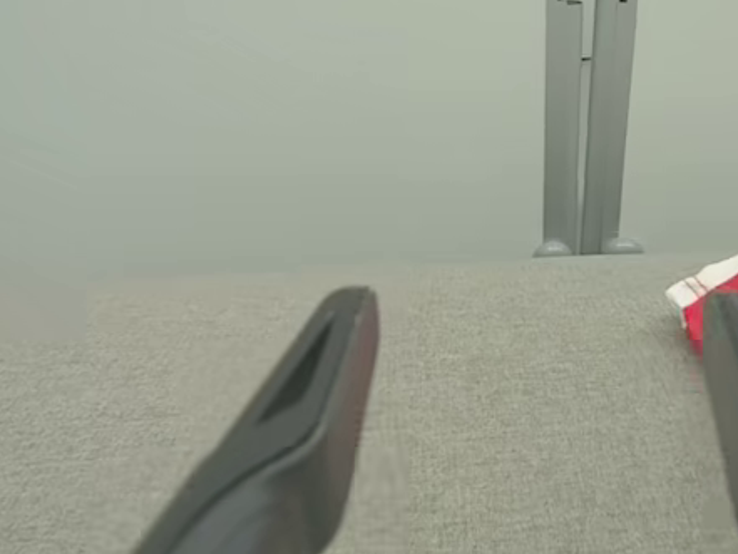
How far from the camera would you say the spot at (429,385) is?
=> 36.0 centimetres
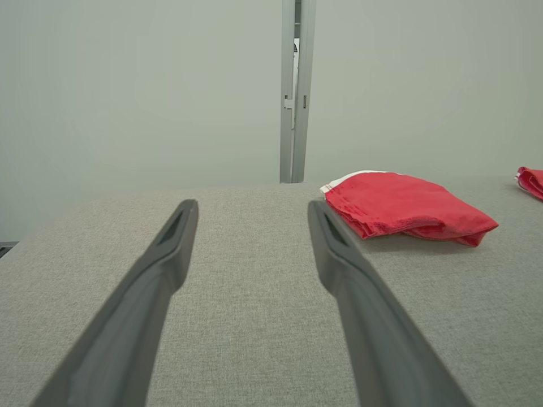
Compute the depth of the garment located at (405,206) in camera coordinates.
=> 35.4 centimetres
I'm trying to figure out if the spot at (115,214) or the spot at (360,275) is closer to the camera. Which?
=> The spot at (360,275)
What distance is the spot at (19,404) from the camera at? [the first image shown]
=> 38.8 centimetres
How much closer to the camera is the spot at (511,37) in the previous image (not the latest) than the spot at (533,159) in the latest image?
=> 25.0 centimetres
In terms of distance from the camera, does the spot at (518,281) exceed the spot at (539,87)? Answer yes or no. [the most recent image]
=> No
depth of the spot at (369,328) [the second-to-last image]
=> 10.4 centimetres
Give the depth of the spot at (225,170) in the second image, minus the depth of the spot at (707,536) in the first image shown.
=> 58.3 centimetres
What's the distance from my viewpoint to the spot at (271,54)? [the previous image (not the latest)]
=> 73.2 centimetres
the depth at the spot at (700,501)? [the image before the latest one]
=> 27.8 centimetres
